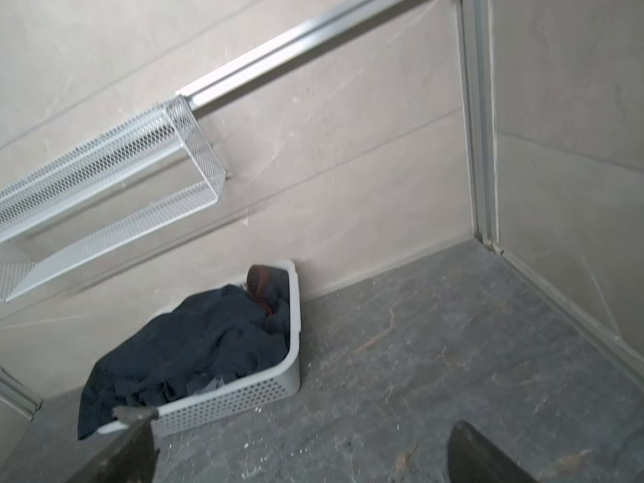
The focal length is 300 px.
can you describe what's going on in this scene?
a pale plastic container full of dark clothes sits on a grey marbled floor against a light tiled wall. a metal mesh rack hangs on the wall above it, next to a metal rail. the dark tips of a gripper show at the bottom of the view.
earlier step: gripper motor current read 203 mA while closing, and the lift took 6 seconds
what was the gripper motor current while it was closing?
it read 203 mA while closing.
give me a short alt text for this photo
dark laundry in a pale perforated basket on a grey floor, below a wall-mounted mesh rack.
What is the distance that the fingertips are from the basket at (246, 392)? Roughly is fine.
about 38 centimetres
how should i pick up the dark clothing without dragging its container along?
pinch a loose fold and lift straight up
